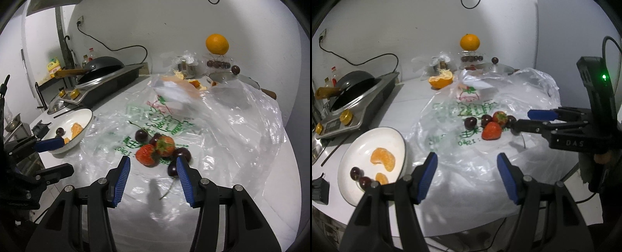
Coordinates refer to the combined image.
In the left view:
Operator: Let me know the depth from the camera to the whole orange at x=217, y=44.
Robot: Around 12.2 in
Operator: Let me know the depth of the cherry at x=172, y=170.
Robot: Around 5.9 in
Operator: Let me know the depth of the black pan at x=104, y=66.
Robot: Around 20.4 in
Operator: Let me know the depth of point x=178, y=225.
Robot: Around 4.2 in
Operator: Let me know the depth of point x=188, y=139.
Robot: Around 8.6 in
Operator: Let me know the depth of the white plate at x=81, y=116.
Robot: Around 13.2 in
